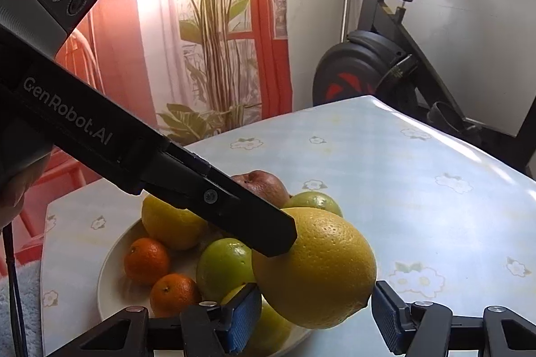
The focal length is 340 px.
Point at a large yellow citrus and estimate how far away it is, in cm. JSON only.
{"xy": [320, 283], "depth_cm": 12.3}
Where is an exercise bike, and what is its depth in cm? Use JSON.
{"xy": [380, 60], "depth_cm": 90.7}
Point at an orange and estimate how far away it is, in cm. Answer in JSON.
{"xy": [146, 259], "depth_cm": 23.4}
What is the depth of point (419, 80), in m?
0.856
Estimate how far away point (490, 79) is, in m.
0.931
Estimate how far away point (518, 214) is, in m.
0.321
